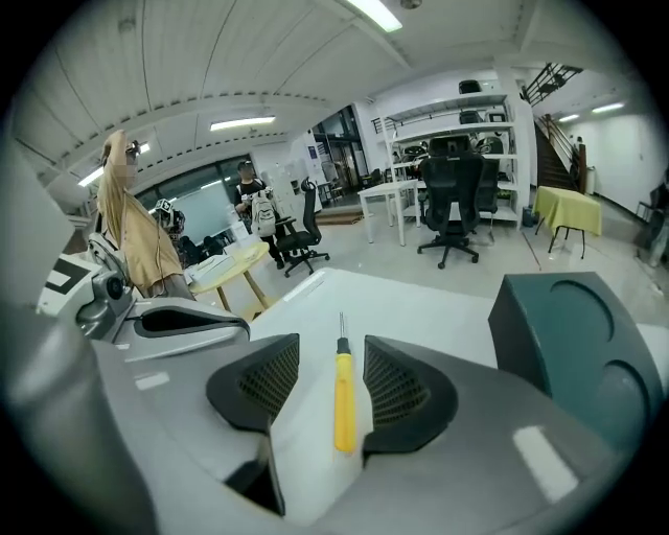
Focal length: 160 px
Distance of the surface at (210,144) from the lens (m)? 2.737 m from the camera.
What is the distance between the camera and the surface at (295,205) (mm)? About 4384 mm from the camera.
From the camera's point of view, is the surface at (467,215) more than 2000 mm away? no
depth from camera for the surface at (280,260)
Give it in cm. 256.2 cm.
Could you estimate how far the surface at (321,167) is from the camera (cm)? The surface at (321,167) sits about 511.2 cm away.
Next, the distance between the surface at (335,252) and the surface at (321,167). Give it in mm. I get 4173 mm.
